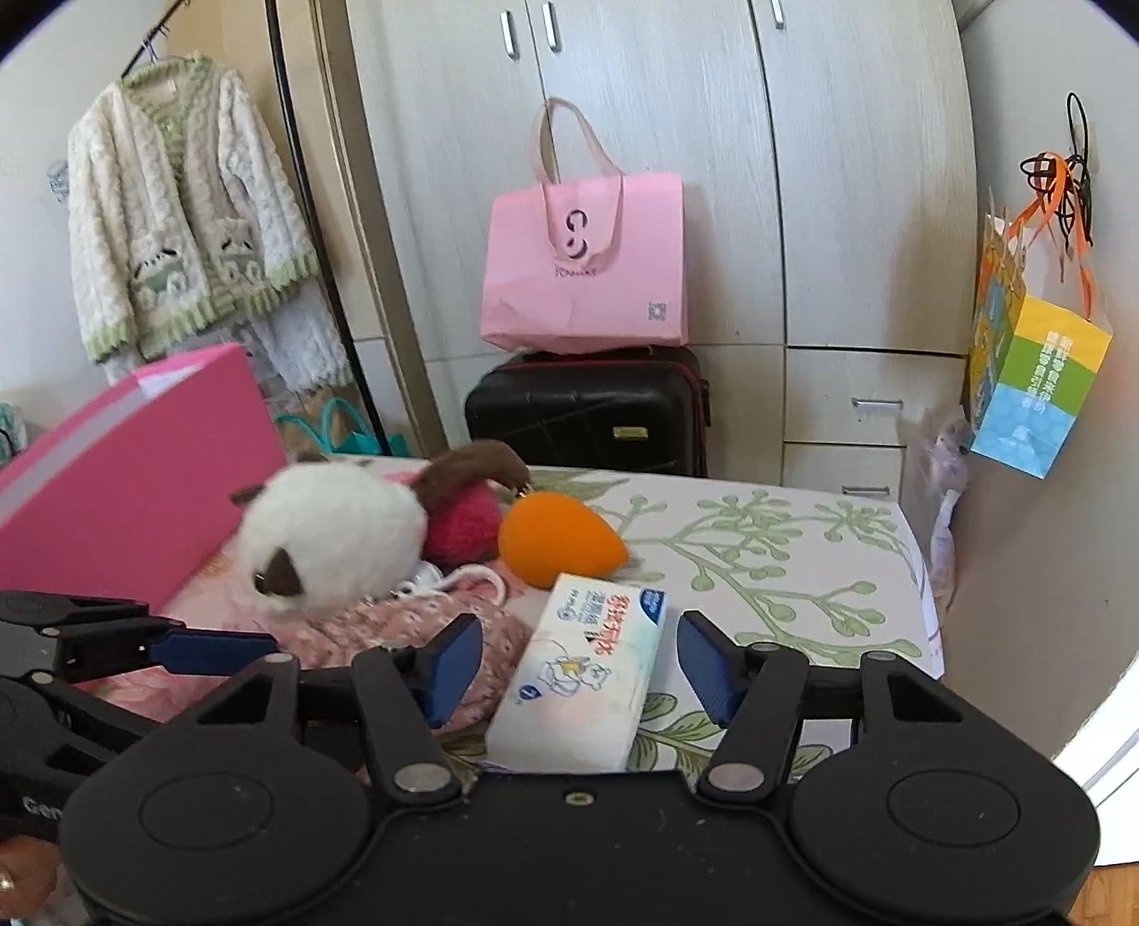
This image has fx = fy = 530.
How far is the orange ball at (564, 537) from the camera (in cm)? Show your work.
True size ≈ 4.1 cm
Edge pixels: (522, 579), (591, 511)
Size in pixels = sqrt((591 - 522)^2 + (579 - 511)^2) = 97 px
Depth = focal length * true size / size in pixels = 530 * 4.1 / 97 = 22.4 cm
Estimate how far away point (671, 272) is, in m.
0.672
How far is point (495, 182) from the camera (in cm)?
77.9
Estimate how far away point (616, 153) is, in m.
0.705
